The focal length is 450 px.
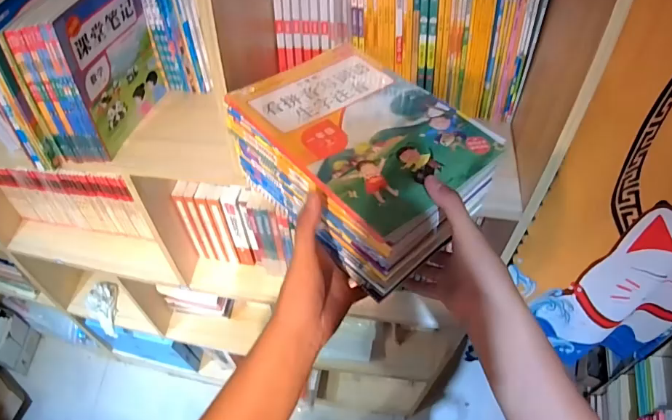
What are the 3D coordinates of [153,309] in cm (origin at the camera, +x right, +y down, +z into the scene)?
(-53.3, 28.0, 120.0)

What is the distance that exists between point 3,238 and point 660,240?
1.619 metres

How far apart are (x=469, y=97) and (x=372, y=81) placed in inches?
9.29

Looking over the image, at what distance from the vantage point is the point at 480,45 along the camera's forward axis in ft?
1.960

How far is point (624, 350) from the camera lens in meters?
1.248

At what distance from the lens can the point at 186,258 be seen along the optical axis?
0.952 m

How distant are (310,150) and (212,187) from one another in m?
0.423

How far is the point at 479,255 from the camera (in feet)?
1.233

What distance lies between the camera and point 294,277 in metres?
0.404

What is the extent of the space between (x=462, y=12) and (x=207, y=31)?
34.2 centimetres

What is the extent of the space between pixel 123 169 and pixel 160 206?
13.7cm

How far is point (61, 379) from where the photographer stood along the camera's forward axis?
168.4 centimetres

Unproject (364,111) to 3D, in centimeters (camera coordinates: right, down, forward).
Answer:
(3.0, -10.8, 48.4)

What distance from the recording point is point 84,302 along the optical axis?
131.1 cm

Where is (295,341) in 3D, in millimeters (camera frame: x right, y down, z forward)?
(-38, 120, 400)

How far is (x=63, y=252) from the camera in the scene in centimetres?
99.6

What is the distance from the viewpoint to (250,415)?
381mm
